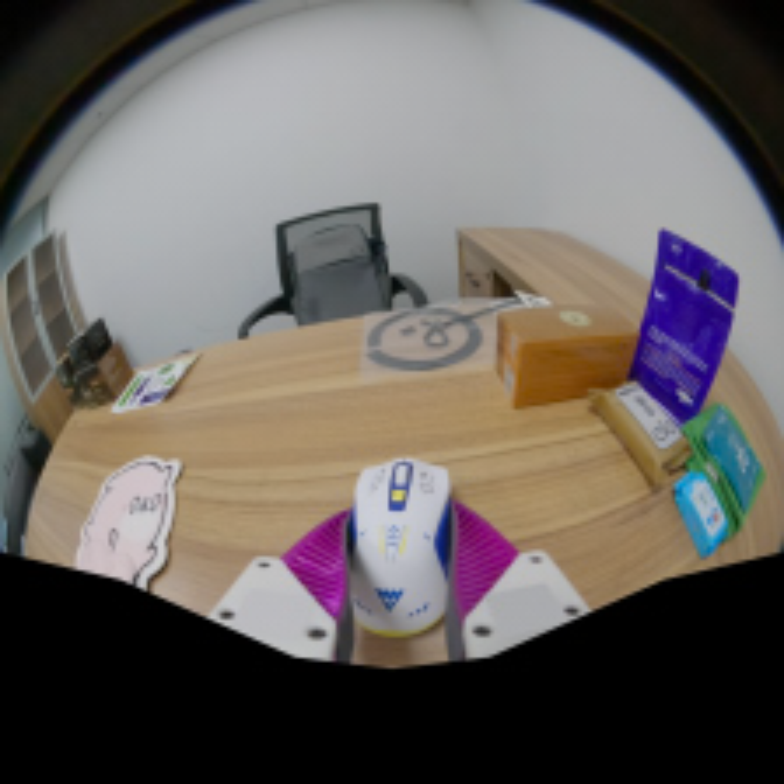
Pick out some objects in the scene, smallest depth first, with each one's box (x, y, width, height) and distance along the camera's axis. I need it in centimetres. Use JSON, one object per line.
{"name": "brown cardboard box", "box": [497, 304, 140, 106], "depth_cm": 24.7}
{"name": "clear plastic bag", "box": [360, 298, 165, 80], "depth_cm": 41.2}
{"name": "white green card", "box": [112, 354, 88, 59], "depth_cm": 44.4}
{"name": "wooden cabinet", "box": [458, 238, 56, 60], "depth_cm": 91.8}
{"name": "black mesh office chair", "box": [238, 203, 189, 137], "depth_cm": 96.1}

